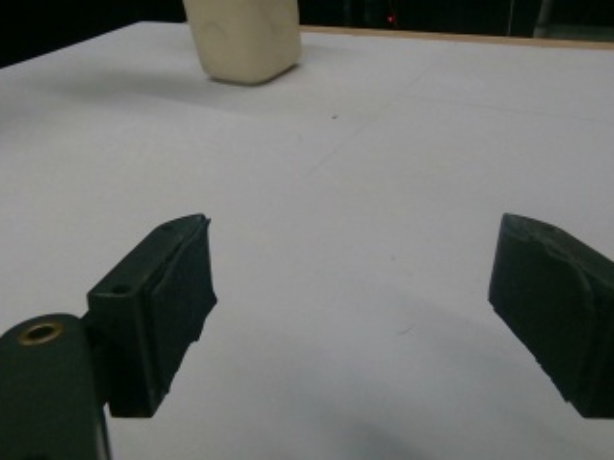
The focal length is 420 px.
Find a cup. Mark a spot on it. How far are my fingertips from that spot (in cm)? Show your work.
Where the fingertips would meet: at (350, 254), depth ≈ 11.2 cm
Cup: at (242, 39), depth ≈ 35.0 cm
Ahead = object depth - fingertip depth = 35.0 - 11.2 = 23.8 cm
Right of the fingertips ≈ -7.2 cm
Down from the fingertips ≈ -16.7 cm
Straight-line distance = √(ahead² + right² + down²) = √(23.8² + (-7.2)² + (-16.7)²) = 30.0 cm
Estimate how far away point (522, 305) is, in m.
0.090
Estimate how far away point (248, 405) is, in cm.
14.3
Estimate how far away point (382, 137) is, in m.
0.281
